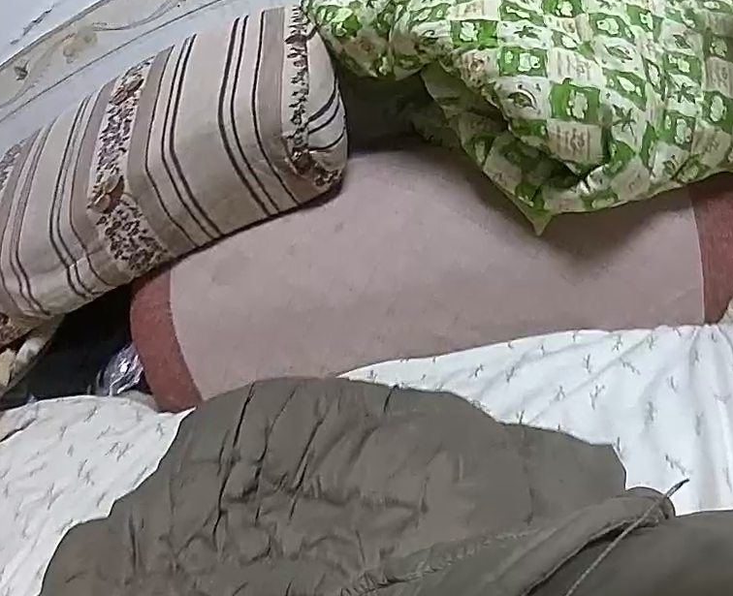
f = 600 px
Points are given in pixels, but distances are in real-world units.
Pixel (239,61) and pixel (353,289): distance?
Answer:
It comes to 12.6 in.
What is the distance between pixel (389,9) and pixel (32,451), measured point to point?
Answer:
~28.0 in
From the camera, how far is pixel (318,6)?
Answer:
27.9 in from the camera.
